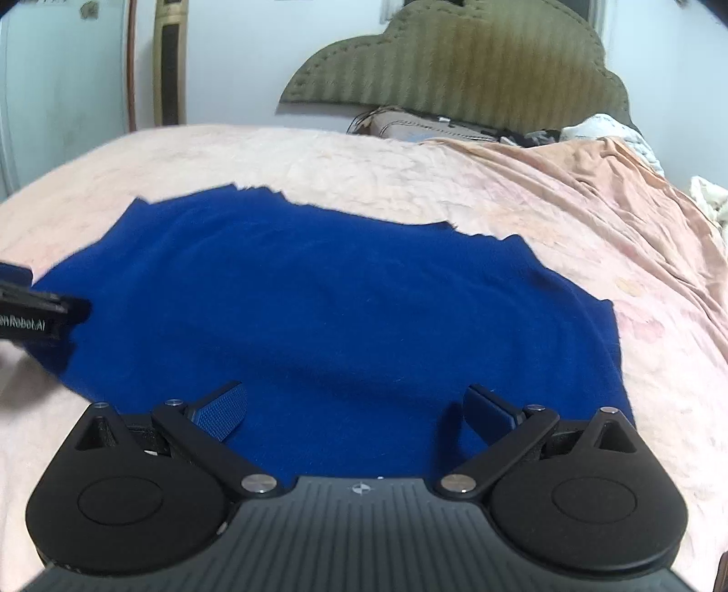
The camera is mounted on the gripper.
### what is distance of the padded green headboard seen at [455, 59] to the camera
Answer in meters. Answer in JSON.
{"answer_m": 1.115}

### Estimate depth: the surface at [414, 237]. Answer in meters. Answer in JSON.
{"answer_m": 0.293}

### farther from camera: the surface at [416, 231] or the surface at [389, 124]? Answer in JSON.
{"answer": "surface at [389, 124]"}

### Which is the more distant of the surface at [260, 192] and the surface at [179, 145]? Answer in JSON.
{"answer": "surface at [179, 145]"}

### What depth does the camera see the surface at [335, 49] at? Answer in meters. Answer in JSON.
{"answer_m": 1.083}

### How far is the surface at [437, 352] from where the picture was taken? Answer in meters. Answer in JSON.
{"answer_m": 0.182}

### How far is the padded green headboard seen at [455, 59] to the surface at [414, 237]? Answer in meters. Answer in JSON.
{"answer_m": 1.321}

